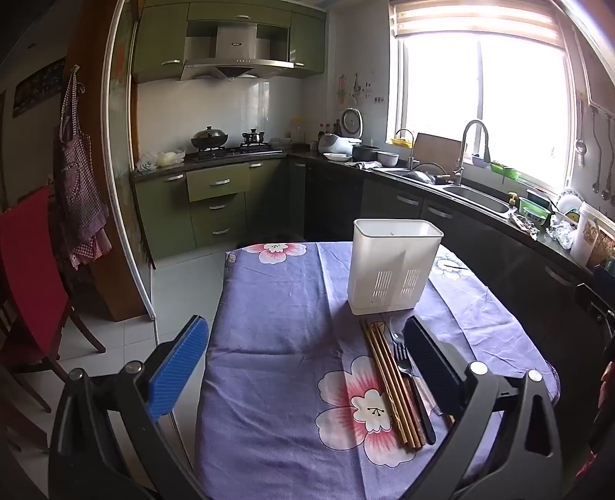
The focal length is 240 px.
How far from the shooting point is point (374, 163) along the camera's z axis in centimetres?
137.1

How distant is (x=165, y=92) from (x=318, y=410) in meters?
2.399

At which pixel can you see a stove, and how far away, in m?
[231,151], 1.797 m

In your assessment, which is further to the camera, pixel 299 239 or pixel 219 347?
pixel 299 239

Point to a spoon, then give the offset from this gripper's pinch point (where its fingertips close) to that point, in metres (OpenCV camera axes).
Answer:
(396, 333), offset (0.152, 0.100, 0.228)

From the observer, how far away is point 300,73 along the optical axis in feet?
6.151

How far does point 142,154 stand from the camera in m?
1.480

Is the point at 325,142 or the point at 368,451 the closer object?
the point at 368,451

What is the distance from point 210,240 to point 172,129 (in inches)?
43.32

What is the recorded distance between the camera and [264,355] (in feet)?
1.058

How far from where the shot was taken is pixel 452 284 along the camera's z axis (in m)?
0.476

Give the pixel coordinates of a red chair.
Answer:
(31,277)

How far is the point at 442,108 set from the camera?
1.265 metres

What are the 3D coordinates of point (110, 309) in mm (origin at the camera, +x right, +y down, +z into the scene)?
(-1244, 363, 1097)

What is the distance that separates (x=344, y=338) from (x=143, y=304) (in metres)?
1.362

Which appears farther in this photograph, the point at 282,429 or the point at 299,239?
the point at 299,239

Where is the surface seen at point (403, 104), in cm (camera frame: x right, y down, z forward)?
(79.6, -120.1, 151.9)

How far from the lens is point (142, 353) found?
39.71 inches

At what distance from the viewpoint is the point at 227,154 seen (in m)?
1.756

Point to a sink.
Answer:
[477, 198]

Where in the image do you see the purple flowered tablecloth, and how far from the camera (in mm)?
(277,346), 338 mm

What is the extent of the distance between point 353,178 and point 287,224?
99.1 cm

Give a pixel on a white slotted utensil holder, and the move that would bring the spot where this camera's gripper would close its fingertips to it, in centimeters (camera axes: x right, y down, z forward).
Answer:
[394,265], offset (13.8, -1.4, 21.6)
